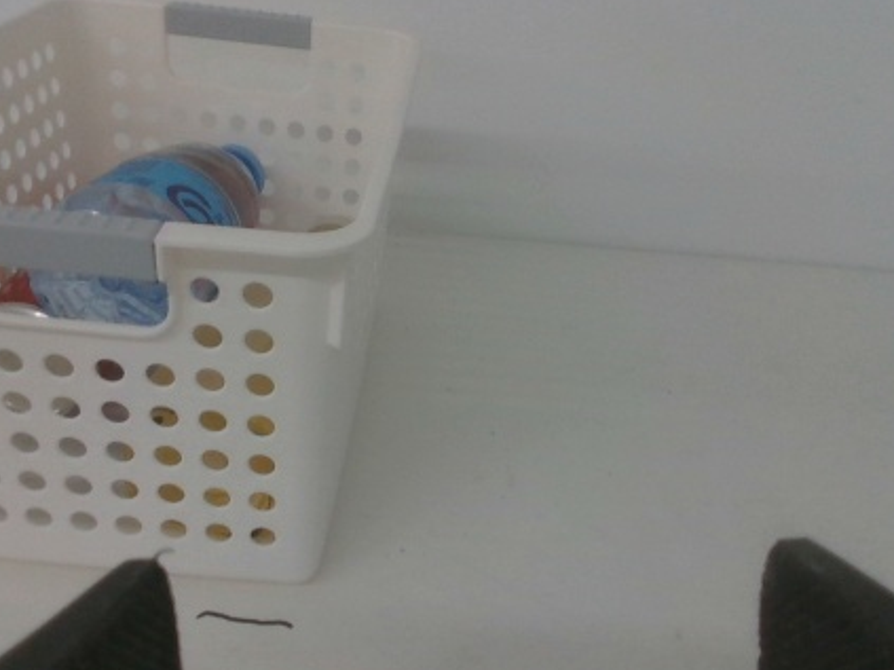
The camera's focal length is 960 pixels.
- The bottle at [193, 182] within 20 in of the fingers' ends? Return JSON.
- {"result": true}
